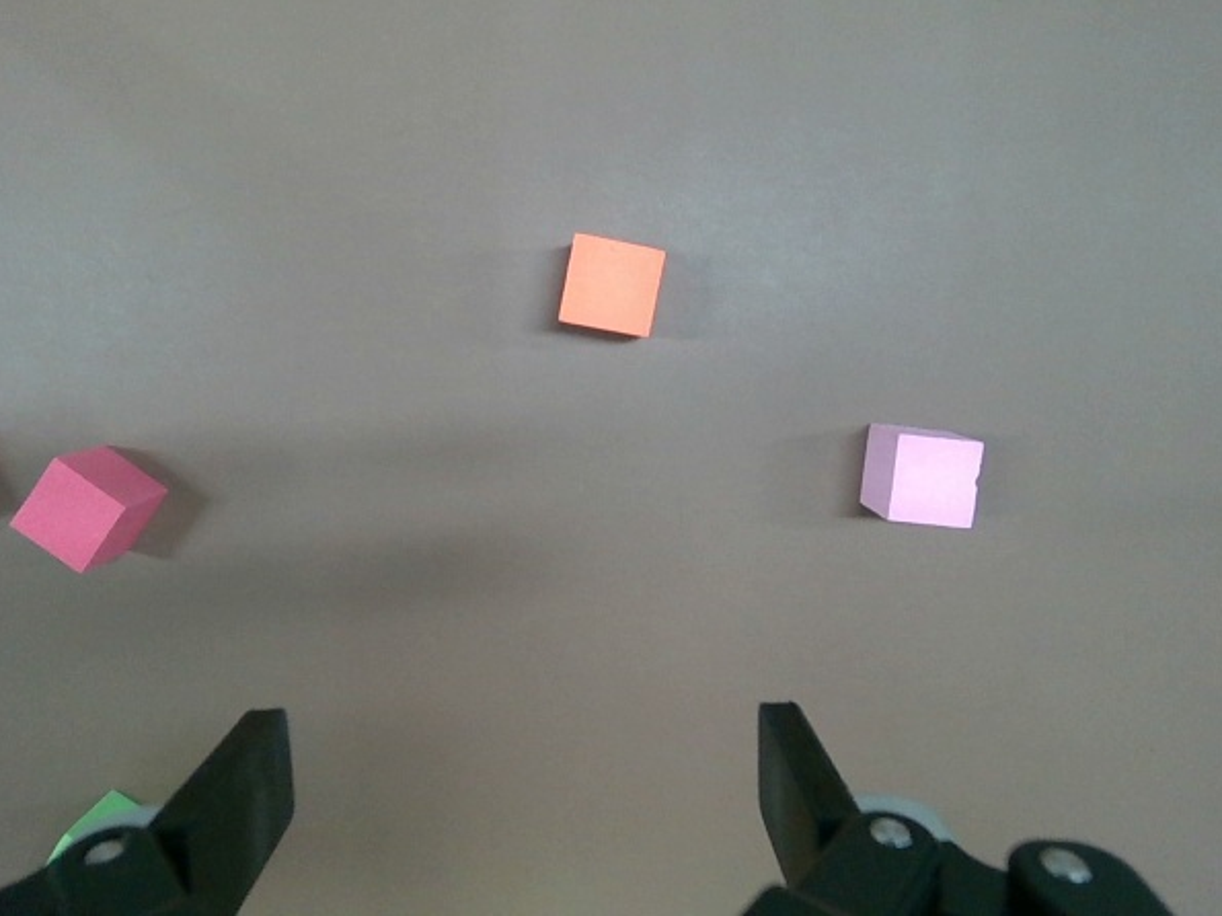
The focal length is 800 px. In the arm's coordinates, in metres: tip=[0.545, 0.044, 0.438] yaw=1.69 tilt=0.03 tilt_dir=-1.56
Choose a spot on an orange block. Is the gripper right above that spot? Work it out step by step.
Orange block: pixel (613, 278)
Going straight down, the gripper lands at: (575, 438)
Gap right in the picture ≈ 0.028 m
Gap up in the picture ≈ 0.115 m
Picture right, in the arm's axes = (cos(yaw), sin(yaw)) = (cos(1.69), sin(1.69)) = (-0.119, 0.993)
Picture up, in the arm's axes = (-sin(yaw), cos(yaw)) = (-0.993, -0.119)
Move = gap right * picture right + gap up * picture up = 0.028 * (-0.119, 0.993) + 0.115 * (-0.993, -0.119) = (-0.118, 0.014) m
New position = tip + move = (0.545, 0.044) + (-0.118, 0.014) = (0.427, 0.058) m
Distance to move = sqrt((-0.118)^2 + 0.014^2) = 0.119 m
Lined up (within 0.02 m)? 0.119 >= 0.02, so no
